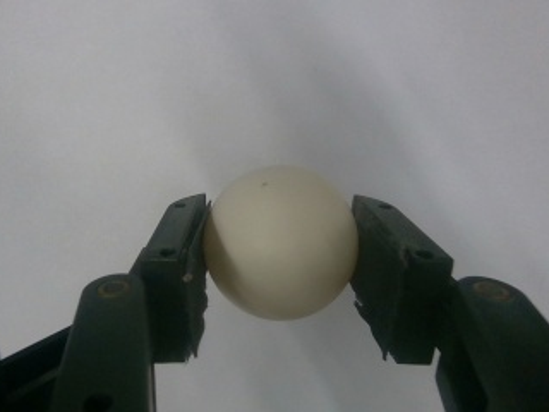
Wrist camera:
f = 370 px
Measured from the camera, the point at (505,218) is 20.5cm away.
The point at (203,117) has a depth from the camera of 19.1cm.
The point at (172,151) has a depth from the camera of 18.8cm.
Along the camera's viewing axis, the point at (381,368) is 19.2cm out.
The actual distance between the point at (381,368) and the point at (203,117) is close to 15.6cm.
Seen from the camera, the point at (98,72) lies at a depth of 18.6cm.
